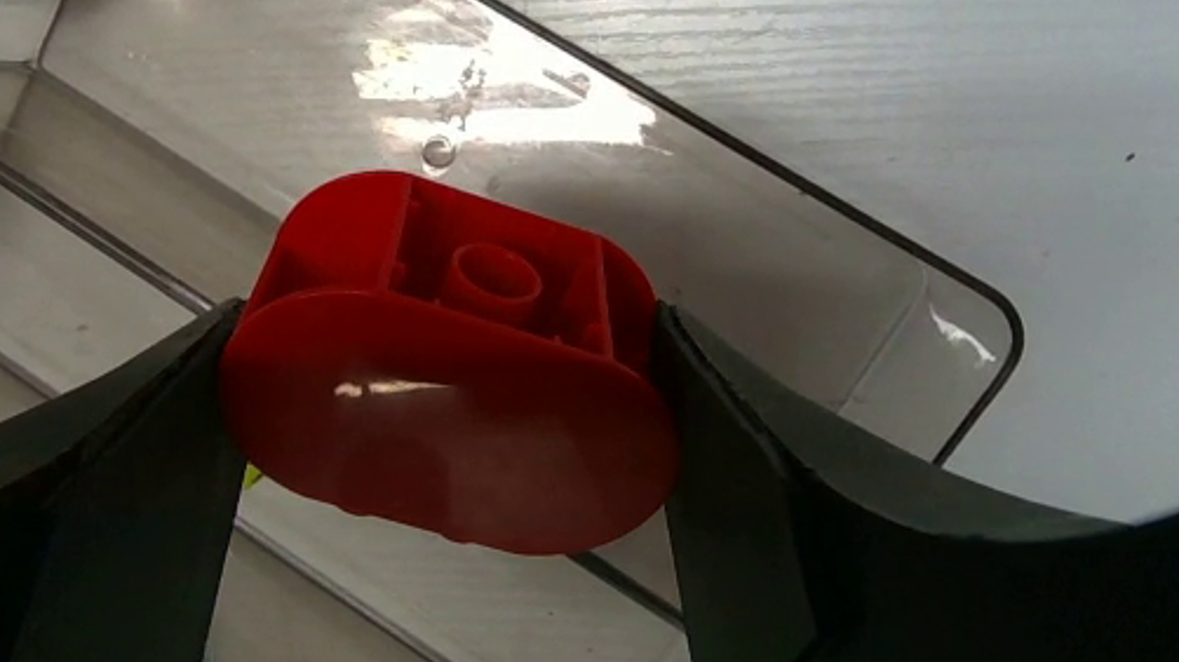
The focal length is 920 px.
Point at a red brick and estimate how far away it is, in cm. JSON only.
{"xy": [477, 318], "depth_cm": 11.6}
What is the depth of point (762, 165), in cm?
21.1
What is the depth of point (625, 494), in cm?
12.8
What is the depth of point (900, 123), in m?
0.204
